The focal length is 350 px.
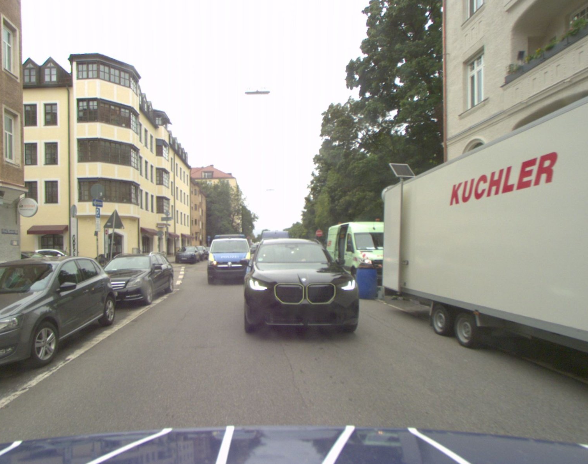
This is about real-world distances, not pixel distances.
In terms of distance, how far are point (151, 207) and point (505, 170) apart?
34569mm

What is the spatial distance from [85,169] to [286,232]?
1697cm

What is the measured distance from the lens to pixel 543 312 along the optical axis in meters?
4.24

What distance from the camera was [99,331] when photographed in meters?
6.19

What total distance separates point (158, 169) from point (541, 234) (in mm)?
38382

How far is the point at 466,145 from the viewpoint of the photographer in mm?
17954

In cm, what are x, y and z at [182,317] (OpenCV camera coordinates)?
(-269, 202, 793)

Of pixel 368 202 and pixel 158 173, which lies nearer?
pixel 368 202

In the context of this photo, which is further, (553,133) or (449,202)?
(449,202)

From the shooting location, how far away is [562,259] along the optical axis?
4076 millimetres

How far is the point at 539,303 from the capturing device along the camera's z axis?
4.29 metres

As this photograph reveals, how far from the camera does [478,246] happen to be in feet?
17.7

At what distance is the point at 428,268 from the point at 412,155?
25.7m

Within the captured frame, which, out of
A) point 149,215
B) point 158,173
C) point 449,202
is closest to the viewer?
point 449,202

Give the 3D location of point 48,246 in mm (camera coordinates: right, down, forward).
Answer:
(-20486, 1166, 26189)

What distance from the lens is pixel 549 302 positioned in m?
4.15

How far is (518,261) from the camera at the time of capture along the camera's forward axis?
15.3 ft

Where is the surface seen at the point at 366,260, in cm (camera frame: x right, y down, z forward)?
(238, 104, 1336)

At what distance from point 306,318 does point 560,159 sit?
349cm

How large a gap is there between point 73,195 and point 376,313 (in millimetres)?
26718

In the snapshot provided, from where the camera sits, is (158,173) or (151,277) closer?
(151,277)

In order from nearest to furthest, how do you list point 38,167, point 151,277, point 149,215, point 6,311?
point 6,311, point 151,277, point 38,167, point 149,215

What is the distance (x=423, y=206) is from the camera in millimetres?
7060
